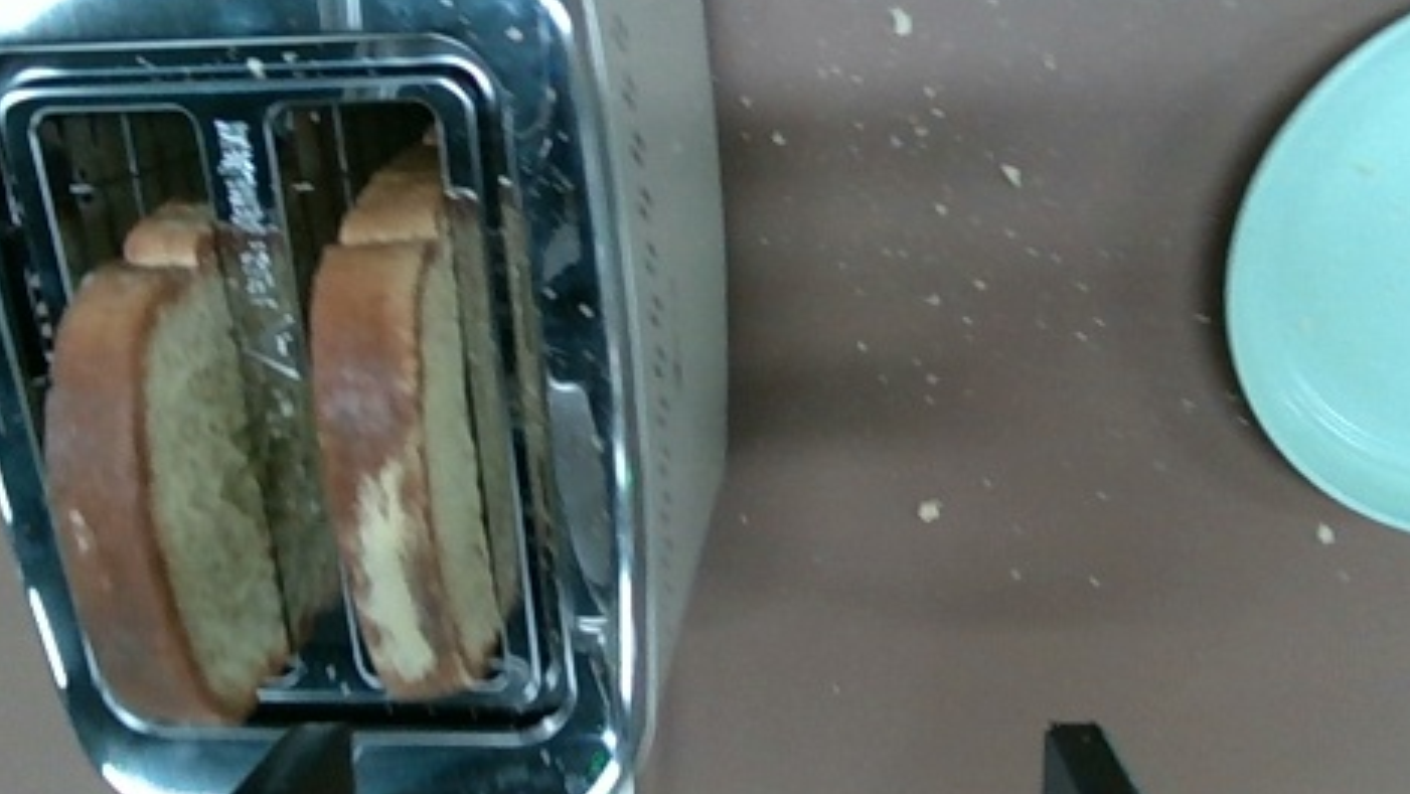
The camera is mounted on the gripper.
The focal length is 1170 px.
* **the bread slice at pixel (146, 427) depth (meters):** 0.220
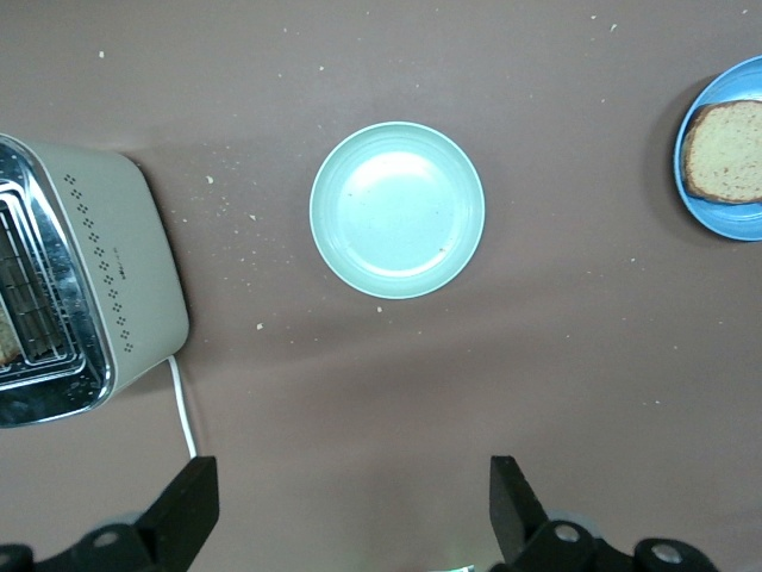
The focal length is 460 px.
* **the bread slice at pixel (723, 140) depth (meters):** 0.499
